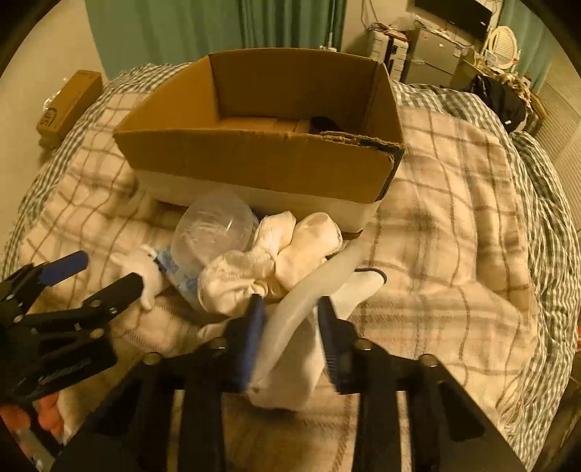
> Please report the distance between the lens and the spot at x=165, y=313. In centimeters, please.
16.5
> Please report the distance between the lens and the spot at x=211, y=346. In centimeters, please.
7.6
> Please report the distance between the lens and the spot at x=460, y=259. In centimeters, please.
17.8
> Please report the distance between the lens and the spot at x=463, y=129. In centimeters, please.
21.9
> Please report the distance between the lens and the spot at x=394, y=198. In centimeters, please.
20.8
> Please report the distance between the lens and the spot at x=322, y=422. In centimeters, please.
9.5
